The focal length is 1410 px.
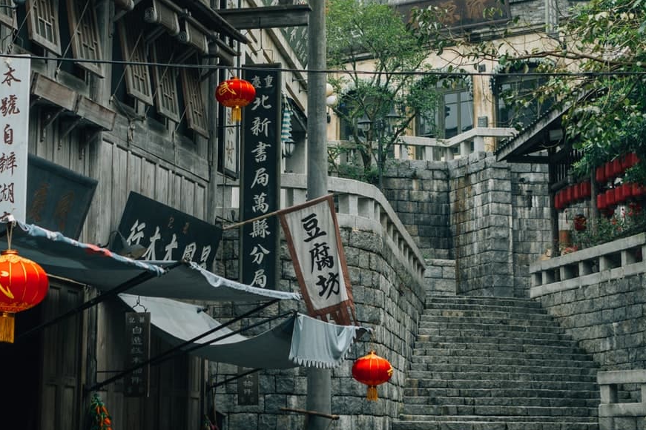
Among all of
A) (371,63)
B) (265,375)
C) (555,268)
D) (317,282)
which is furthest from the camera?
(371,63)

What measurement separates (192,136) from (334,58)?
25.5 metres

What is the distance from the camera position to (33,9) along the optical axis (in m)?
14.6

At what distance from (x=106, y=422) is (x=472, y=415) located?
9777mm

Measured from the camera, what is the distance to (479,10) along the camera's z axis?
48.9 m

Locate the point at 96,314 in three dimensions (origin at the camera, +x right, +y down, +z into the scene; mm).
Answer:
(-2619, 1149, 16332)

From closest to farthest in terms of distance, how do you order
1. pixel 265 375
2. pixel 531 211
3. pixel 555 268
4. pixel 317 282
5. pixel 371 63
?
pixel 317 282 < pixel 265 375 < pixel 555 268 < pixel 531 211 < pixel 371 63

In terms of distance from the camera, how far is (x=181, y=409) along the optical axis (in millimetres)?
18790

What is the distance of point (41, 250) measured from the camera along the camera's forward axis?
1192 cm

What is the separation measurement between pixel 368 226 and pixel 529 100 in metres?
3.45

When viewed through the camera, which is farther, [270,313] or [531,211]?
[531,211]

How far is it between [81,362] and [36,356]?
593 mm

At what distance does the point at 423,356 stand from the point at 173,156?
967 cm

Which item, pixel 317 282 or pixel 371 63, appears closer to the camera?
pixel 317 282

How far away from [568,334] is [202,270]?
1762cm

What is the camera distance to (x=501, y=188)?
38.8 metres

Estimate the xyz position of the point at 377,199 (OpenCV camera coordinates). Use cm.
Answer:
(94, -28, 2436)

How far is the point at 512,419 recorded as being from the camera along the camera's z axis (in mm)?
23862

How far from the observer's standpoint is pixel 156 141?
59.2 feet

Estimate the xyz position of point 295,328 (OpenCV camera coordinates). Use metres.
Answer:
(-0.30, 1.25, 15.59)

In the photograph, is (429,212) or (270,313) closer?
(270,313)

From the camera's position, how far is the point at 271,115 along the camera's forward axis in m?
20.0

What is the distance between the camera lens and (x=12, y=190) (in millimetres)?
12496
